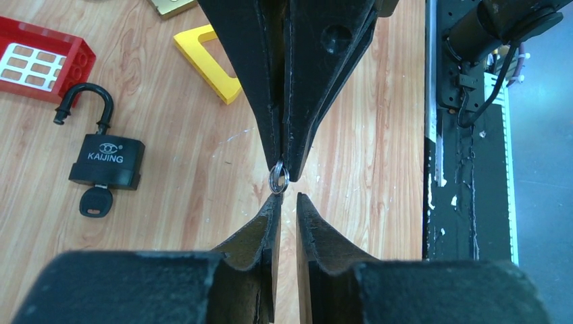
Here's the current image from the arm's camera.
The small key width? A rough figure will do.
0.03 metres
